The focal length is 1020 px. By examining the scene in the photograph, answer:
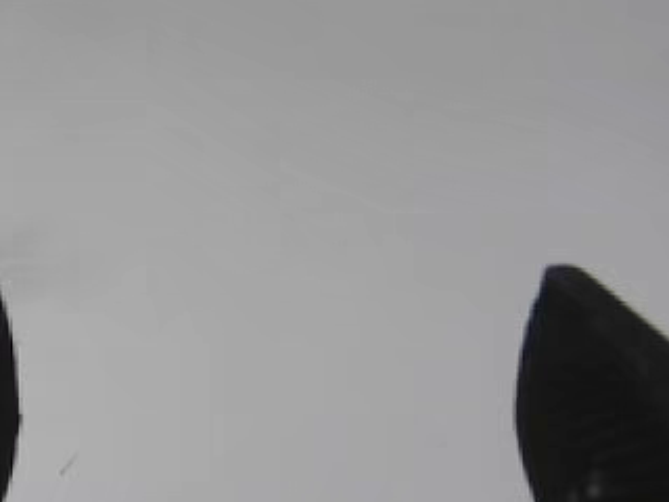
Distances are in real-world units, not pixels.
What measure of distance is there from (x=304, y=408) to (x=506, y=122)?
5.17 inches

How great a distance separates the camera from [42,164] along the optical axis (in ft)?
1.12

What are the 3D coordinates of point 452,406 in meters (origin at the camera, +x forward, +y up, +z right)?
(0.300, -0.044, 0.033)

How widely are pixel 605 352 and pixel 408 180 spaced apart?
24.7cm

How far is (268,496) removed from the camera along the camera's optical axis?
0.28 meters

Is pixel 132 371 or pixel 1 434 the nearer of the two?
pixel 1 434

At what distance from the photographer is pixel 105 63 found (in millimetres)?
369

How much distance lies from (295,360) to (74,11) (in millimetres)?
171

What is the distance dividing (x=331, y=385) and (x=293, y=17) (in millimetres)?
155

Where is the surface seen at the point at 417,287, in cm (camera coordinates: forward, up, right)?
(32.2, -1.1, 2.5)

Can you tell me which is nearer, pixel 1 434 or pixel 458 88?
pixel 1 434

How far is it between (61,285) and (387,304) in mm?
101

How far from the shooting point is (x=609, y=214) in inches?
13.51

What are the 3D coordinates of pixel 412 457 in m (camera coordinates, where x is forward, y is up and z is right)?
(0.290, -0.056, 0.021)

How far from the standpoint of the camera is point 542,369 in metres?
0.12

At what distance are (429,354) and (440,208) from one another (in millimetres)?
55

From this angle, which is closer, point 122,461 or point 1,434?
point 1,434

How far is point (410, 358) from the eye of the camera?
1.010 feet

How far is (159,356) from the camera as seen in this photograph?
0.30 m

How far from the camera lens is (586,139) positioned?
14.21 inches

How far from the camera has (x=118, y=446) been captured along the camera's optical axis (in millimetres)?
288
